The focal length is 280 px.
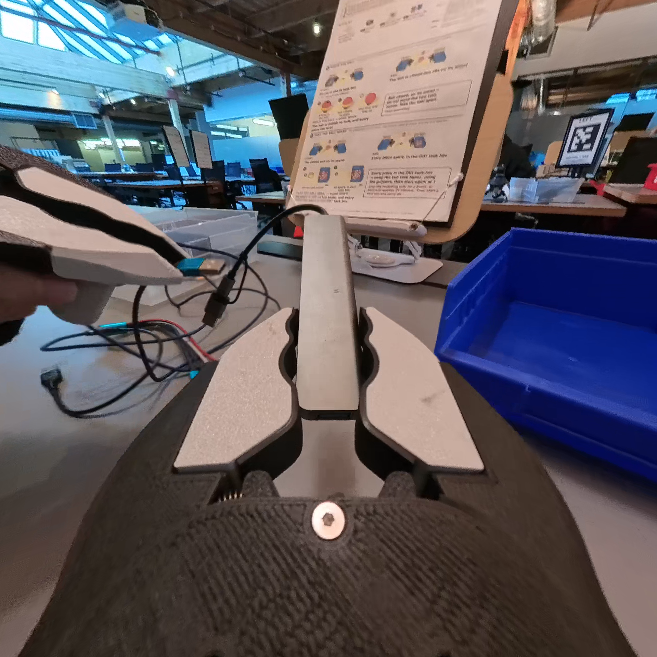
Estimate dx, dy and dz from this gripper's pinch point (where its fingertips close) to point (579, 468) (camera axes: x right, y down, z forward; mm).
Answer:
(170, 102, 42)

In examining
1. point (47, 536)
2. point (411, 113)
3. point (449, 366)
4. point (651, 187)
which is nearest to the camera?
point (449, 366)

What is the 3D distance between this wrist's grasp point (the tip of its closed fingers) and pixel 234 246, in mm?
467

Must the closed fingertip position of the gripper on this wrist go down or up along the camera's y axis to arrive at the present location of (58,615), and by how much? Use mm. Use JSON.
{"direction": "down", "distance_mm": 52}

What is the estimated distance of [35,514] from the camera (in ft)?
0.541

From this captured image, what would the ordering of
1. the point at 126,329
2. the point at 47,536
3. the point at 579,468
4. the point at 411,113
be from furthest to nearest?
the point at 411,113, the point at 126,329, the point at 579,468, the point at 47,536

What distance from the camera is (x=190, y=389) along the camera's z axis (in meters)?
0.082

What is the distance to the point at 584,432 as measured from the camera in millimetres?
175

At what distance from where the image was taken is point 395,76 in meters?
0.441

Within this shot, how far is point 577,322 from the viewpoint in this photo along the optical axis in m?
0.354

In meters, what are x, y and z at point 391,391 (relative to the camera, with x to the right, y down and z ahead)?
(0.019, 0.019, 0.082)

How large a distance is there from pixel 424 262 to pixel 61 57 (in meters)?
7.919

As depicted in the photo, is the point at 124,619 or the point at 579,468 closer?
the point at 124,619

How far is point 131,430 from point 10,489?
6.8cm

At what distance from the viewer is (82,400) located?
0.247 m

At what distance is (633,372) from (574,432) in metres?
0.166

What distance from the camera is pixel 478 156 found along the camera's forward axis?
38.2cm

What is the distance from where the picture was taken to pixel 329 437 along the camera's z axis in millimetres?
210

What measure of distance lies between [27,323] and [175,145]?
2876 millimetres

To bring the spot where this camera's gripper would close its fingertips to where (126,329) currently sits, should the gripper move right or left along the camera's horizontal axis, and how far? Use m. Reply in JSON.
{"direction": "left", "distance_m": 0.257}

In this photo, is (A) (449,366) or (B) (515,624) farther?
(A) (449,366)

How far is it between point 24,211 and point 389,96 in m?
0.506

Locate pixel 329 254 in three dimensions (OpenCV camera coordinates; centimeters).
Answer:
(0.0, -4.3, 15.8)

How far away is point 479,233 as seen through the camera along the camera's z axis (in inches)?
59.58

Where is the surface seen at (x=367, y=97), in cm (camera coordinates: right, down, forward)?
(6.5, -38.6, 46.0)

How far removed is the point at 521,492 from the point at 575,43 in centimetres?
818.9

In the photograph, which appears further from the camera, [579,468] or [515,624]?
[579,468]
